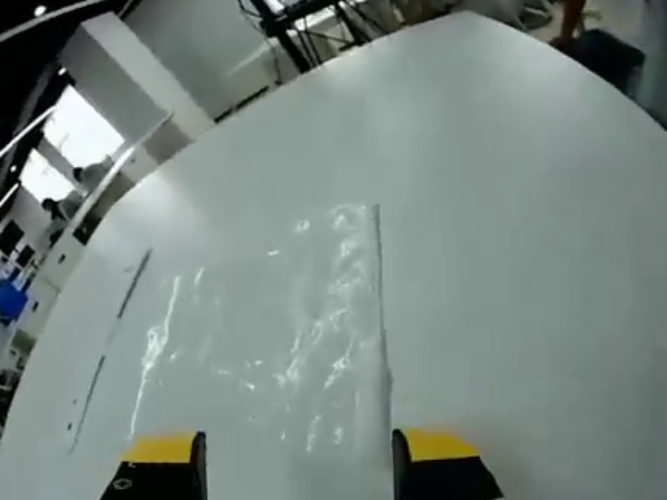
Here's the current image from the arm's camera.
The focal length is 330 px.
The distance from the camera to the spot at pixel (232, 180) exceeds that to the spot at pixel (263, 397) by 24.0 cm.
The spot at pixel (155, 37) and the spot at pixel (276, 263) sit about 512.2 cm from each other.
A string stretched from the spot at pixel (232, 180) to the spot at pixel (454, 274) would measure 32.9 cm.
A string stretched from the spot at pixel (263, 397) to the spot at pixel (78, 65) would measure 482.0 cm.
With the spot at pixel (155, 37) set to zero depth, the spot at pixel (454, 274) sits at -332.7 cm.
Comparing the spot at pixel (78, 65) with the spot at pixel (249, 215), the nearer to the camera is the spot at pixel (249, 215).
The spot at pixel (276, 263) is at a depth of 24.3 cm.
